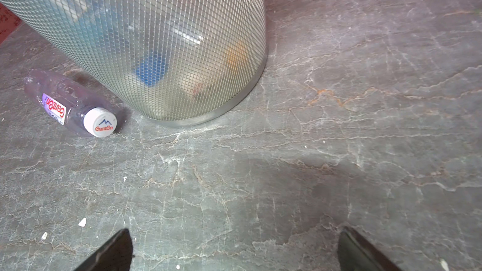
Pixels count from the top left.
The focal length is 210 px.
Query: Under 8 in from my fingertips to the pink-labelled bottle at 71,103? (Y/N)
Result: N.
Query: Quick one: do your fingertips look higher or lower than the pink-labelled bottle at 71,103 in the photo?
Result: Lower.
